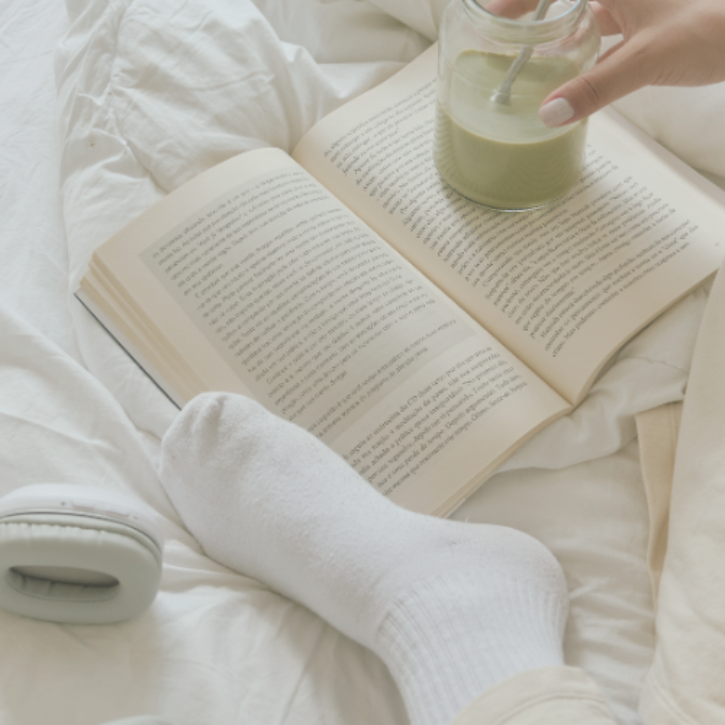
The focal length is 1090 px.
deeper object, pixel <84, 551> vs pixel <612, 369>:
Pixel <612, 369>
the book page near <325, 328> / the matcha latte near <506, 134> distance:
132 mm
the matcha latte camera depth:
538 mm
